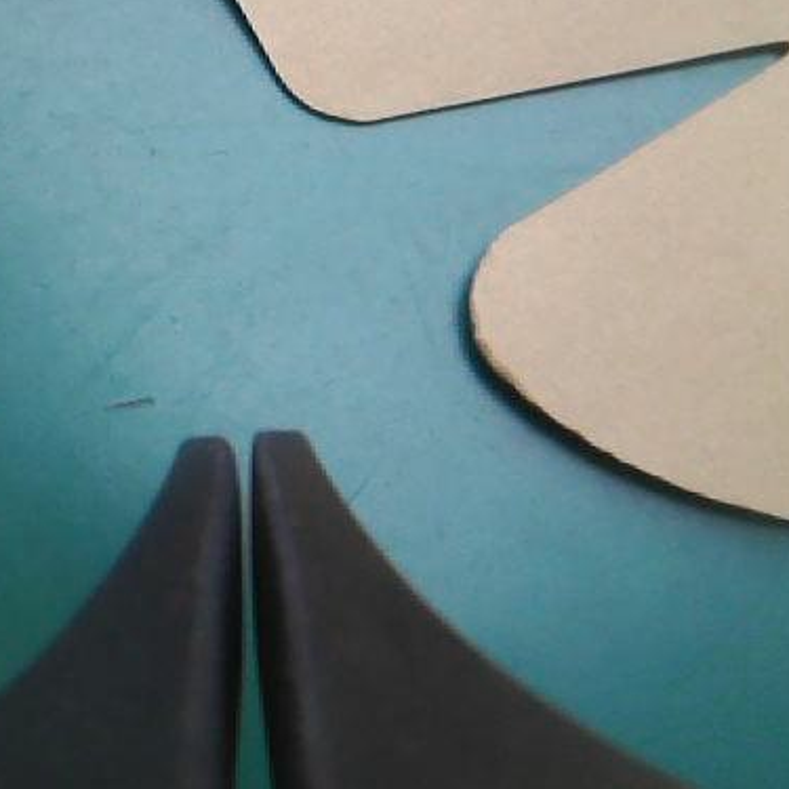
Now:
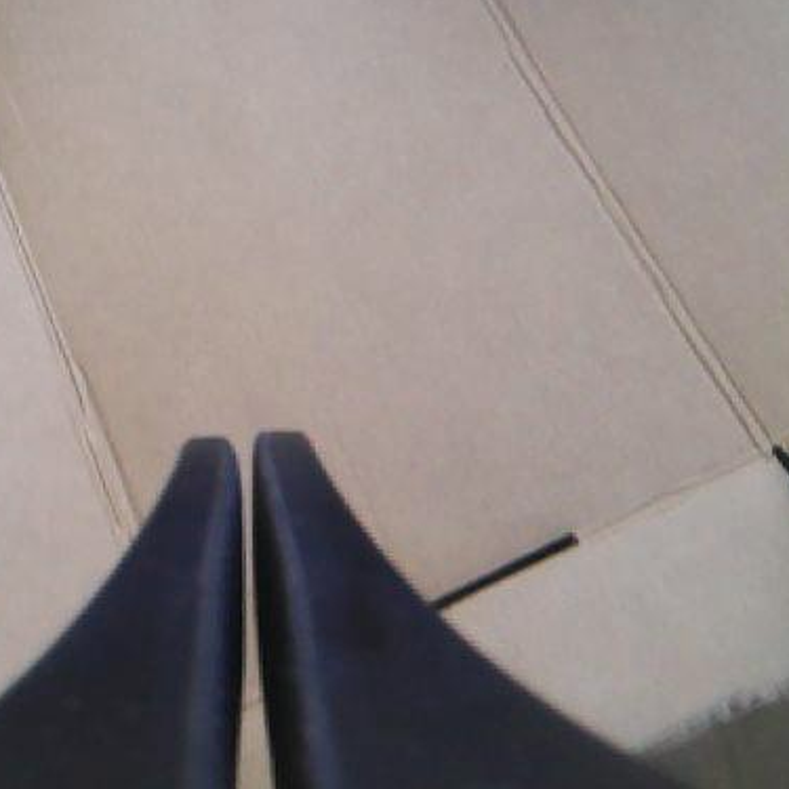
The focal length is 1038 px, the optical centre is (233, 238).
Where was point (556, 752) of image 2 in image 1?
on the gripper
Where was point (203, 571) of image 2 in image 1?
on the gripper
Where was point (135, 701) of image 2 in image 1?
on the gripper
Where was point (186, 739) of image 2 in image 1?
on the gripper
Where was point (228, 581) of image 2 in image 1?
on the gripper
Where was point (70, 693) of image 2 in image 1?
on the gripper
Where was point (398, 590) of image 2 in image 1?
on the gripper
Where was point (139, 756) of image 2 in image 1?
on the gripper
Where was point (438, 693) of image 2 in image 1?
on the gripper
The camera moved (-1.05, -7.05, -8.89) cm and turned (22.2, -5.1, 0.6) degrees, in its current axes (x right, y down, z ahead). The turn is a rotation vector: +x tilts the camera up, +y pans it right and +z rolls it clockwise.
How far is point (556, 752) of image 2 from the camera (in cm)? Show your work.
In image 1: it moves with the camera, so can't triangulate
Depth ≈ 6.1 cm
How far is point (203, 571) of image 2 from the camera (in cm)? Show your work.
In image 1: it moves with the camera, so can't triangulate
Depth ≈ 8.6 cm
